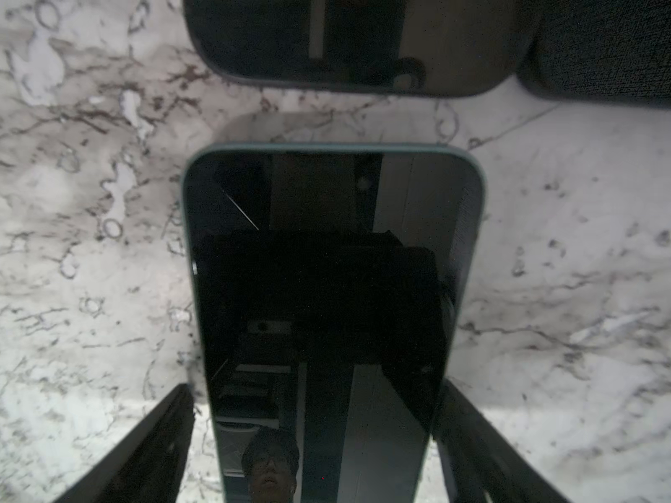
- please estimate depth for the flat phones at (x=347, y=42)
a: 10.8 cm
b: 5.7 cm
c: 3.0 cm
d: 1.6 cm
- b
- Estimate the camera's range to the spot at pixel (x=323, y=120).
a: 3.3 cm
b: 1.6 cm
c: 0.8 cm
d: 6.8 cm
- d
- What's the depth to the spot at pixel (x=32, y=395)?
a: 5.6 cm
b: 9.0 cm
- b
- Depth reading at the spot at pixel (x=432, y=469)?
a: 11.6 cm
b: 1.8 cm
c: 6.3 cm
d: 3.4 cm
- a
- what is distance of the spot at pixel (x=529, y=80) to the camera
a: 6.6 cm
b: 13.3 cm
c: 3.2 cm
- a
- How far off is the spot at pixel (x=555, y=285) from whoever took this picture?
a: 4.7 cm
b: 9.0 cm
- b
